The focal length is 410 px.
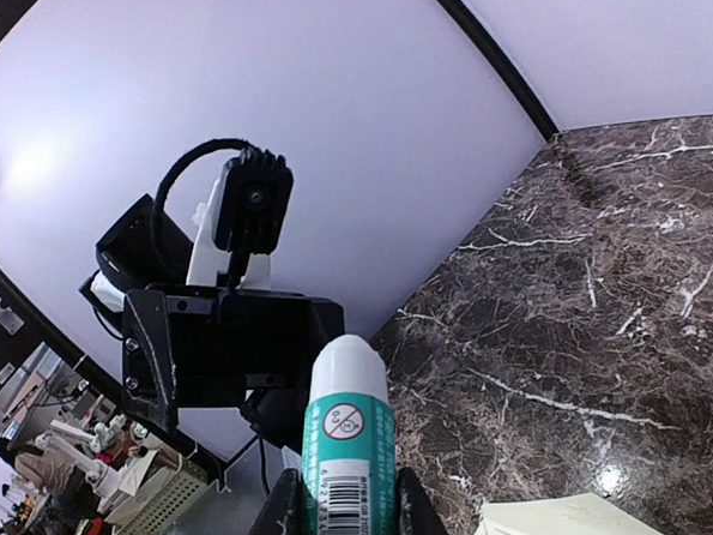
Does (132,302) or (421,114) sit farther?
(421,114)

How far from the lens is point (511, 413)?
1.285 ft

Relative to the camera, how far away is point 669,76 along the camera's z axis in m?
0.47

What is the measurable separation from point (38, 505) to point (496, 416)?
11.508 feet

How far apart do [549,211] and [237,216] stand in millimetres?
548

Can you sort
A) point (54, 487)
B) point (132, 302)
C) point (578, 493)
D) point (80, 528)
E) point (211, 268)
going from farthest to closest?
1. point (54, 487)
2. point (80, 528)
3. point (578, 493)
4. point (211, 268)
5. point (132, 302)

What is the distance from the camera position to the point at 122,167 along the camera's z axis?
2.023 feet

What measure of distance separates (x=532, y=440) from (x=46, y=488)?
11.210 feet

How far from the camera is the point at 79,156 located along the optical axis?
1.933 ft

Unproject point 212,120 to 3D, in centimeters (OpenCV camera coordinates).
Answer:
(-24.7, -25.5, 65.0)

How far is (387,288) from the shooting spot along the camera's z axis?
2.546 feet

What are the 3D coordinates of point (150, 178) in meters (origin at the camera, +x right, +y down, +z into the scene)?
(-0.353, -0.155, 0.634)

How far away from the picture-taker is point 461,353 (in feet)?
1.72

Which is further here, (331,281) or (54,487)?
(54,487)

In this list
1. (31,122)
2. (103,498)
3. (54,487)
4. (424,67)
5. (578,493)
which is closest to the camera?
(578,493)

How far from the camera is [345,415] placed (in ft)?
0.31

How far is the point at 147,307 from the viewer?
0.575ft

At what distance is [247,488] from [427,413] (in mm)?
373

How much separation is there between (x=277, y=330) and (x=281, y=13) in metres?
0.66

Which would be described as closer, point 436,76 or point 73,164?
point 73,164

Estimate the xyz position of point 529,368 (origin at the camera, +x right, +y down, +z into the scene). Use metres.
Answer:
(0.191, 0.110, 0.417)

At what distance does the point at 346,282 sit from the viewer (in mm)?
754

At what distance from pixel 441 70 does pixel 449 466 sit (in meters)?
0.71
